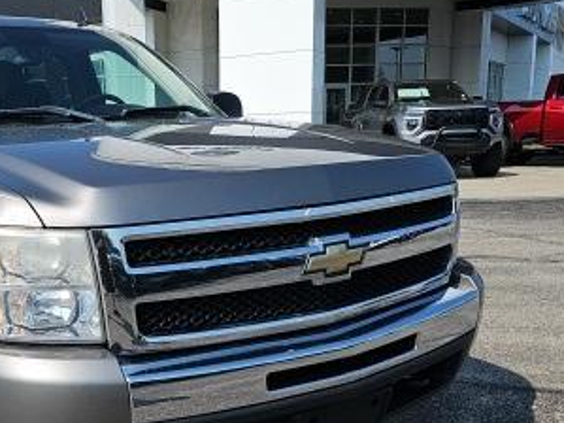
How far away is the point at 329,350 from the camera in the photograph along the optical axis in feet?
8.42

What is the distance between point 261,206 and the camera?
96.8 inches

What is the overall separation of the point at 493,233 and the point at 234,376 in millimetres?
8310

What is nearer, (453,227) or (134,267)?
(134,267)

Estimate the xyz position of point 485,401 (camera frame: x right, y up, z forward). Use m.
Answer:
(0.98, -0.92, 4.22)

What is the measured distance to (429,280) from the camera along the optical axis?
10.4 feet

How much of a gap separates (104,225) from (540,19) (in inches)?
2027

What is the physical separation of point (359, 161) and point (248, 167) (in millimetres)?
444

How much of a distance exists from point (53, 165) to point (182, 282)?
0.54 m

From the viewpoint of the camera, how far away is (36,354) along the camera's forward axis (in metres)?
2.21

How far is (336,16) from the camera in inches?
1212

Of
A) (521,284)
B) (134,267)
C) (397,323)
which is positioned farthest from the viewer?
(521,284)

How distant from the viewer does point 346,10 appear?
30733mm

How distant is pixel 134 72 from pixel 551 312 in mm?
3462

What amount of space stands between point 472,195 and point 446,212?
464 inches

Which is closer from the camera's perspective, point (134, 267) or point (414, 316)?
point (134, 267)

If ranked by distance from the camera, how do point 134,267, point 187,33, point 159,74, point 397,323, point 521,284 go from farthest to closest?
point 187,33, point 521,284, point 159,74, point 397,323, point 134,267

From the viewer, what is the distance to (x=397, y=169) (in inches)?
117

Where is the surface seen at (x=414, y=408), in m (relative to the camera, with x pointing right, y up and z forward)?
(0.46, -0.70, 3.04)

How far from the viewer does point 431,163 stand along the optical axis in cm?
322

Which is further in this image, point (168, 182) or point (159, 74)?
point (159, 74)

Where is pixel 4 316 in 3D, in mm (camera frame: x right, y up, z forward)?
(-753, -281, 2230)

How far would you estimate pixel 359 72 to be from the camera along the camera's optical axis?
103 ft
